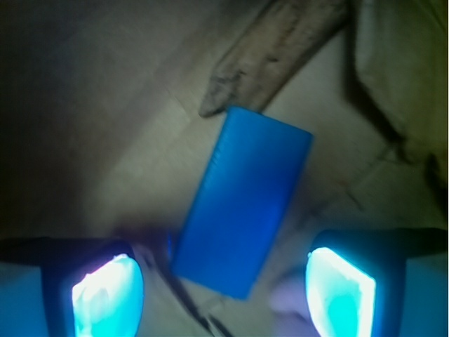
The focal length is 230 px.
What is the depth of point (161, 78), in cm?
8.4
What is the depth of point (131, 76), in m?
0.080
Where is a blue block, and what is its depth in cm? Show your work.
Location: (256, 163)
Edge pixels: (208, 287), (273, 119)
Size in the image = √((273 - 208)² + (287 - 119)²) = 180 px
Real size ≈ 6.0 cm
Depth = focal length · real size / size in the image = 230 · 6.0 / 180 = 7.7 cm
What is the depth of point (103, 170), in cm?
9.0
